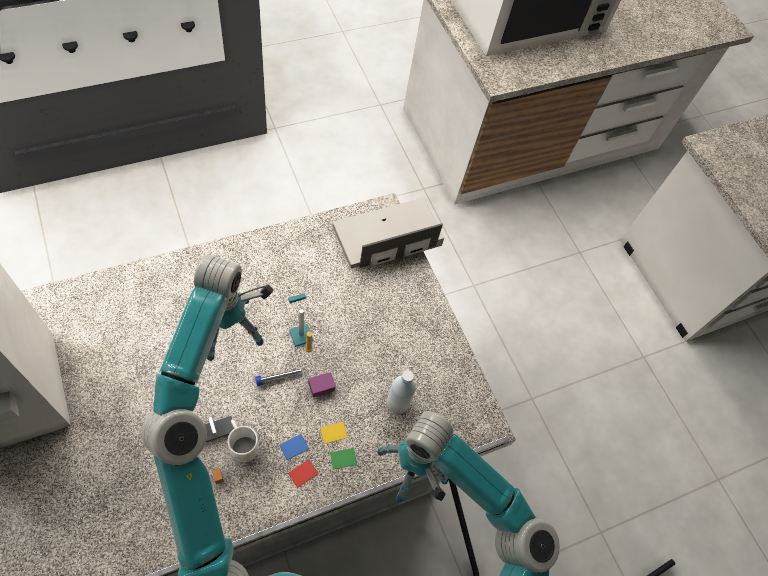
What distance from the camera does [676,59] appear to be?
3.069 meters

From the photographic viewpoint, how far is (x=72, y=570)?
5.623 ft

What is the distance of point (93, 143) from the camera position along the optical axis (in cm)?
312.3

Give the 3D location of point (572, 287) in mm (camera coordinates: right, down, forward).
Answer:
(913, -2, 3283)

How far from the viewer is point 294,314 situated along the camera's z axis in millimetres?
2129

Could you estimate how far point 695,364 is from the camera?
315.1 cm

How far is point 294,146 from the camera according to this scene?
11.539 feet

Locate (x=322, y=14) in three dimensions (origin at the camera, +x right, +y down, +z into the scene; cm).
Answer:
(-36.5, -162.4, 402.5)

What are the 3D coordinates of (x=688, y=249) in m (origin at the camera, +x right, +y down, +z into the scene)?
(1.353, -0.171, 3.013)

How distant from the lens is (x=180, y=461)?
115.5 cm

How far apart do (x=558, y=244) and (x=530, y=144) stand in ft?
1.745

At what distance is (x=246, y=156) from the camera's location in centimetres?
345.1

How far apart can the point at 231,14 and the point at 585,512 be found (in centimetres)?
252.4

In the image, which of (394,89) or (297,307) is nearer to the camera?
(297,307)

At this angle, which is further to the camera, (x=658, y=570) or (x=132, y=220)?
(x=132, y=220)

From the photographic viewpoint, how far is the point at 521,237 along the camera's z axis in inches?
133.63

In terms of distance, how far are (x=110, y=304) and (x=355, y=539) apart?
128.9cm

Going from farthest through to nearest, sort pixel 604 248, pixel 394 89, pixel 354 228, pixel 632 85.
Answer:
pixel 394 89 → pixel 604 248 → pixel 632 85 → pixel 354 228

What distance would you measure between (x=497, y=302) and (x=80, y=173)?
209.7 centimetres

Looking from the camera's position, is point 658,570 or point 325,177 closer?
point 658,570

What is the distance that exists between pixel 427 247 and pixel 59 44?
1.661 meters

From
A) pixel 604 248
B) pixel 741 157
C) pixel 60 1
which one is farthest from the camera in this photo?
pixel 604 248

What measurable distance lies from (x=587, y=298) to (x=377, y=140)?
1.355 meters
